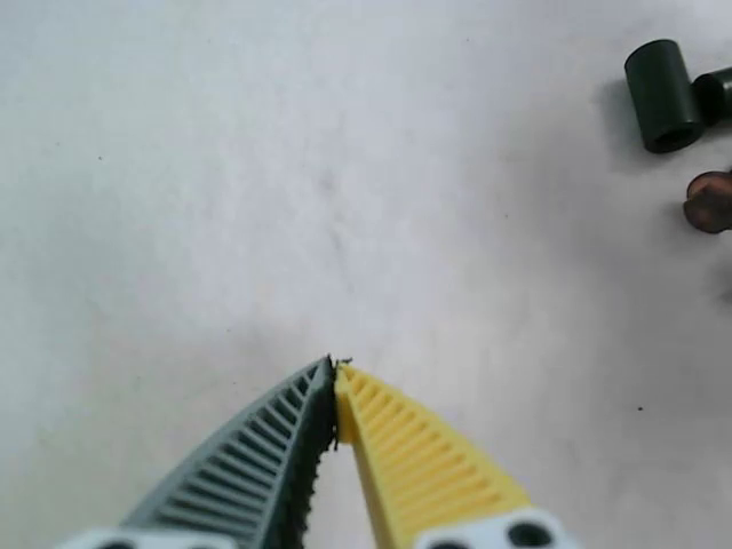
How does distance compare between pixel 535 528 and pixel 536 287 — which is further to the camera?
pixel 536 287

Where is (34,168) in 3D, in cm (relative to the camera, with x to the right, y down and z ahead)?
(-12.9, -4.3, 20.1)

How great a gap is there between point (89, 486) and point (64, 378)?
0.04 metres

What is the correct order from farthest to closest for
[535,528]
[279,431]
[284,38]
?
[284,38]
[279,431]
[535,528]

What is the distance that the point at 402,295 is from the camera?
0.17 meters

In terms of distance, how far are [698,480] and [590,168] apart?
0.320 feet

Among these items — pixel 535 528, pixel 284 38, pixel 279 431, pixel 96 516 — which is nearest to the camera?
pixel 535 528

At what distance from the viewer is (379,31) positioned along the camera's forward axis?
0.661ft

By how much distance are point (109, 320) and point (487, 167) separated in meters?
0.14

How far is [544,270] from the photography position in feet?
0.54

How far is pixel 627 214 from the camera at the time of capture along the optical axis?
16.5 cm

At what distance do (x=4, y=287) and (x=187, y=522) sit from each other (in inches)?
5.98

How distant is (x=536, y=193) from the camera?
0.17 meters

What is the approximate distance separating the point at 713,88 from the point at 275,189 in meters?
0.15

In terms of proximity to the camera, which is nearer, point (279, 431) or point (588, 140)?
point (279, 431)

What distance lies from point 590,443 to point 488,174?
0.09 m

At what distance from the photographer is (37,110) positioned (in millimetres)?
210

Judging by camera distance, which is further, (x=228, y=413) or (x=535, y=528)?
(x=228, y=413)

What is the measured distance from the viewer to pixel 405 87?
192mm

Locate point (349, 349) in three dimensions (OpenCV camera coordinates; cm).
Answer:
(-0.6, 2.2, 16.3)

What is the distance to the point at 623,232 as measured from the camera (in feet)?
0.54

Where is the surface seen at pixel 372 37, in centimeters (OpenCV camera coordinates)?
(0.2, -9.4, 20.1)

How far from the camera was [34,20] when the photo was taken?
0.23 metres
